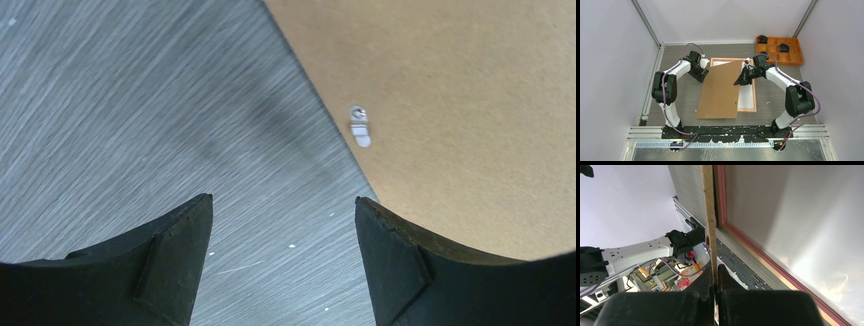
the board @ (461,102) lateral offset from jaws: right 9.0 cm
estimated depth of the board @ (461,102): 14.6 cm
